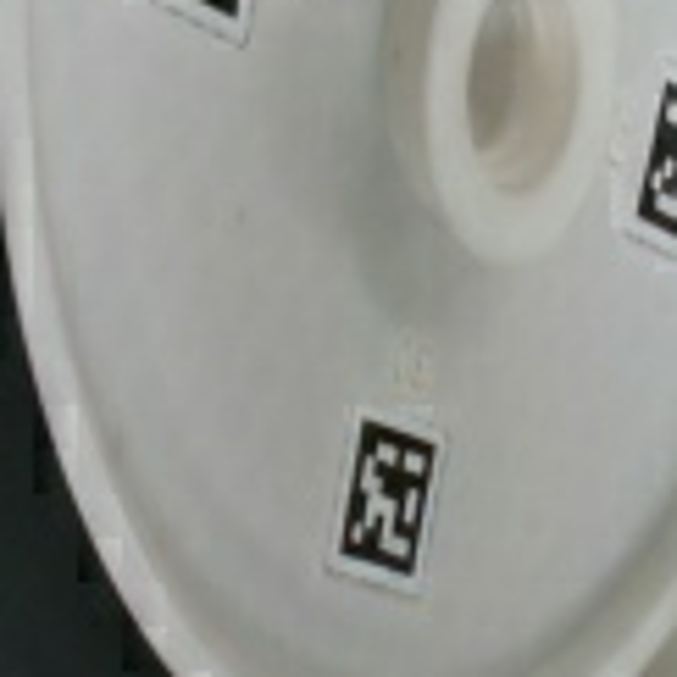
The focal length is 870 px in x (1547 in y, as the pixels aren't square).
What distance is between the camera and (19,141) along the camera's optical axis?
0.541 feet

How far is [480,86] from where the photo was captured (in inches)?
7.73

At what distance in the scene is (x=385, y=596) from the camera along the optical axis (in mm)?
217

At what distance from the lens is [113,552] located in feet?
0.60

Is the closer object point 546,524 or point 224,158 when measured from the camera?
point 224,158

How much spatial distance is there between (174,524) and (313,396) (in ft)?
0.12

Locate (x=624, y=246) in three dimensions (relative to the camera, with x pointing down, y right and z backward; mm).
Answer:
(-13, 72, -221)

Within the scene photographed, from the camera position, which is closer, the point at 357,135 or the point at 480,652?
the point at 357,135

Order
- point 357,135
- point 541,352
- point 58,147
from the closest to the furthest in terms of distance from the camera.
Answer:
point 58,147 → point 357,135 → point 541,352

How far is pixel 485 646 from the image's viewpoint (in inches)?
8.92

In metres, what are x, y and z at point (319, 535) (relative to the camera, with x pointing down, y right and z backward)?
(0.027, -0.005, -0.210)

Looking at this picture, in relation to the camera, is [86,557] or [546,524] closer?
[86,557]

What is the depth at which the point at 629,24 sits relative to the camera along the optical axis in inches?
8.32

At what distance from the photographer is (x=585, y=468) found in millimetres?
228

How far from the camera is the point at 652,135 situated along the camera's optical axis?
21.8 cm

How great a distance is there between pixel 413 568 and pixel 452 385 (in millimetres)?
28

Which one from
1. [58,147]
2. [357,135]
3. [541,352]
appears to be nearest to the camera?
[58,147]

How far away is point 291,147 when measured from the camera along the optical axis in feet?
0.63

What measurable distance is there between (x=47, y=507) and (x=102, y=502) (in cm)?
2.2

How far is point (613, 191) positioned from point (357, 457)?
7.4 centimetres

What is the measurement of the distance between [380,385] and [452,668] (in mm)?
48

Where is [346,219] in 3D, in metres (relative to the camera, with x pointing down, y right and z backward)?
(-0.015, 0.002, -0.199)

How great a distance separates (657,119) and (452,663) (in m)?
0.09
